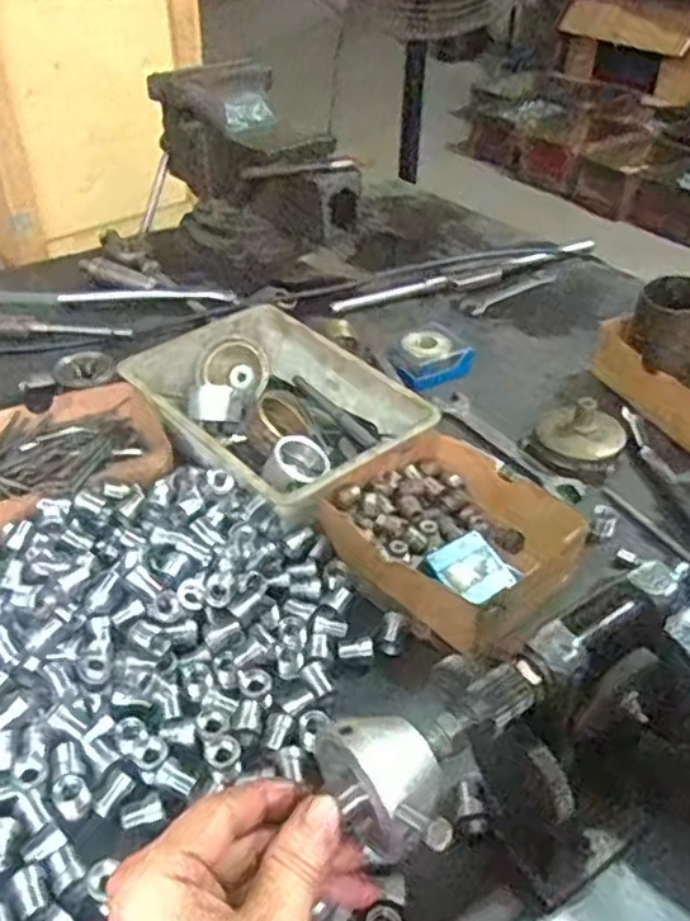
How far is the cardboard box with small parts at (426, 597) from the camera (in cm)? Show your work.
Opposite edges: (352, 470), (547, 601)
True size ≈ 17.9 cm
Apparent size = sqrt((547 - 352)^2 + (601 - 470)^2) = 235 px
Focal length ≈ 800 px
Depth = focal length * true size / apparent size = 800 * 17.9 / 235 = 60.9 cm
